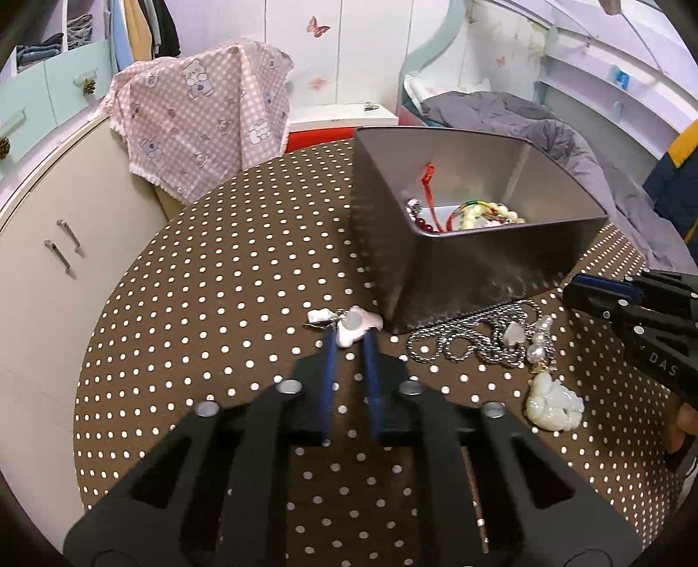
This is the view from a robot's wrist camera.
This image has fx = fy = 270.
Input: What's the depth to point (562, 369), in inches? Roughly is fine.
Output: 5
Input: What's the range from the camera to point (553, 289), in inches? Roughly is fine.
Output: 6
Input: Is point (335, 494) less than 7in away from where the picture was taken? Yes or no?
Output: Yes.
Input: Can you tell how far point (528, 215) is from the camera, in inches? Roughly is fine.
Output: 7
